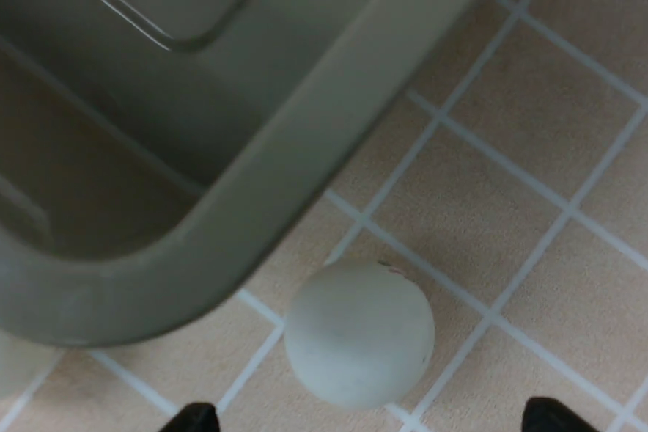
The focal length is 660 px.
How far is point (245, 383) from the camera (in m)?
0.199
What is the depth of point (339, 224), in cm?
20.1
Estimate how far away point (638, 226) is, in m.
0.203
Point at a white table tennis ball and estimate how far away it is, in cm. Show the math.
Location: (359, 316)
Opposite edges: (285, 332), (434, 339)
Span in the image = sqrt((434 - 285)**2 + (339 - 332)**2) = 149 px
True span ~ 3.9 cm
Depth = focal length * true span / span in the image = 660 * 3.9 / 149 = 17.3 cm
